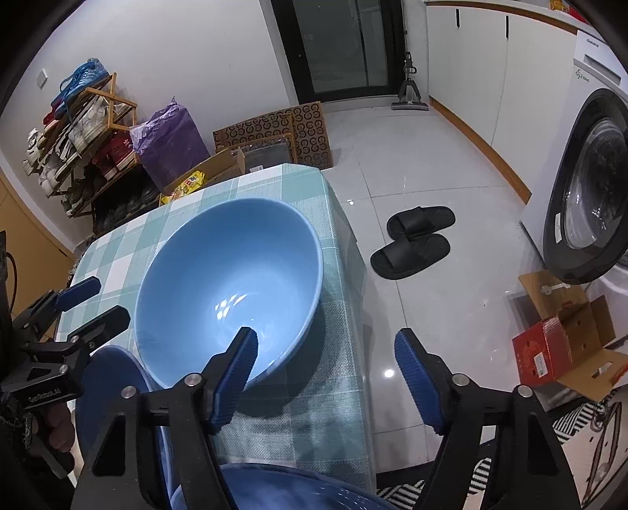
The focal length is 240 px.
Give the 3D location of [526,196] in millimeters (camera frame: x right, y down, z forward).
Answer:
(994, -365, 835)

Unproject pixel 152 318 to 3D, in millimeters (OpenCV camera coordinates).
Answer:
(-167, 46, 185)

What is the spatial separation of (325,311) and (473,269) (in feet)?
2.453

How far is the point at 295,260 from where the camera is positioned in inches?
8.72

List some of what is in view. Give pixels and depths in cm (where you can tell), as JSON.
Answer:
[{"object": "red carton", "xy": [550, 349]}, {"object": "large light blue bowl", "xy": [236, 267], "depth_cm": 25.4}, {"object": "shoe rack", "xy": [79, 149]}, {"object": "dark blue bowl", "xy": [106, 377]}]

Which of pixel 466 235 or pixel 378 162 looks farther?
pixel 378 162

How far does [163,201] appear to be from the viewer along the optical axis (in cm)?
76.8

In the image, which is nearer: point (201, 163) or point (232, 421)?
point (232, 421)

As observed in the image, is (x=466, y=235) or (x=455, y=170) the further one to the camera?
(x=455, y=170)

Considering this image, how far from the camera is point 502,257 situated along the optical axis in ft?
2.492

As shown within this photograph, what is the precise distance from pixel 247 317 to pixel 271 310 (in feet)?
0.092

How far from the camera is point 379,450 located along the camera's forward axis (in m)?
0.521

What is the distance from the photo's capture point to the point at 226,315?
24.3 centimetres

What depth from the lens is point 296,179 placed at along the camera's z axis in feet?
1.233

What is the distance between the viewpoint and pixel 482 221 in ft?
2.825

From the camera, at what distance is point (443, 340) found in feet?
2.157

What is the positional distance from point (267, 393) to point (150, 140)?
921mm

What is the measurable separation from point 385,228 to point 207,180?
747 millimetres
